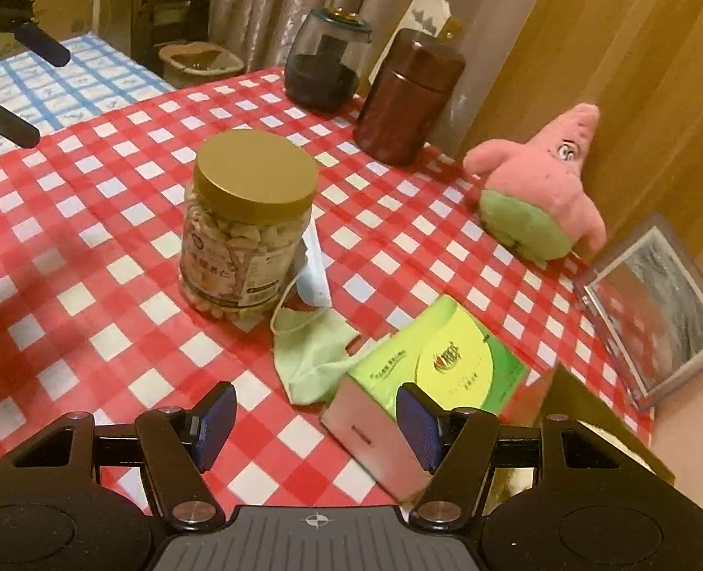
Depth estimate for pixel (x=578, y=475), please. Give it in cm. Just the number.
6.7
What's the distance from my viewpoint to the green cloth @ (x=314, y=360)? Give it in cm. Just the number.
33.9
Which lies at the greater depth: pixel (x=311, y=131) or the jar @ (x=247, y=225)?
pixel (x=311, y=131)
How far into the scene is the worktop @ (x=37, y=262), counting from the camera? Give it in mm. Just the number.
310
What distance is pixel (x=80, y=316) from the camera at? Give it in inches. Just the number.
11.8
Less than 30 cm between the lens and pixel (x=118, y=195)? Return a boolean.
False
